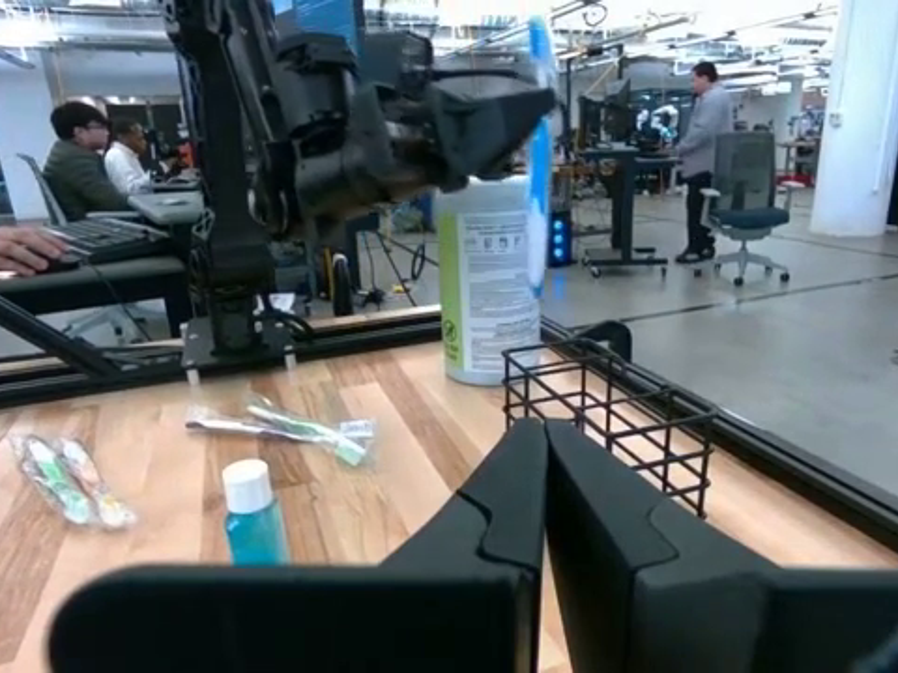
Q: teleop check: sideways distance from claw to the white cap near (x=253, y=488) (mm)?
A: About 121 mm to the left, I think.
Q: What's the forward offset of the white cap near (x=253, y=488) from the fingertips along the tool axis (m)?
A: Around 0.147 m to go.
